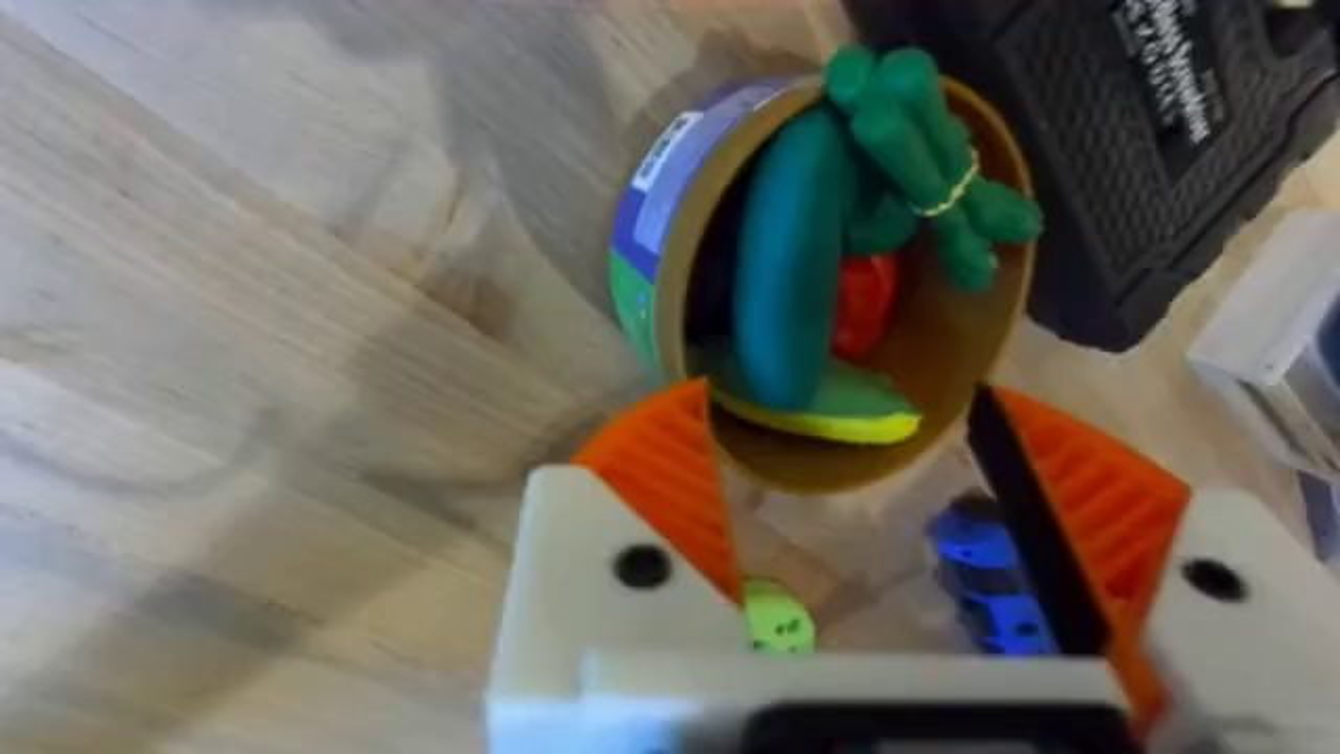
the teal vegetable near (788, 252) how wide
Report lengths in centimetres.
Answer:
about 3.1 cm
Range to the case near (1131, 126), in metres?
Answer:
about 0.312 m
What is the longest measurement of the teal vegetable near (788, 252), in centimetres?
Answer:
about 9.1 cm
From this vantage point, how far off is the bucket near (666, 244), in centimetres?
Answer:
about 22.4 cm
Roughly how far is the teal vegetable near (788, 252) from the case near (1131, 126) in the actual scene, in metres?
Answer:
about 0.194 m
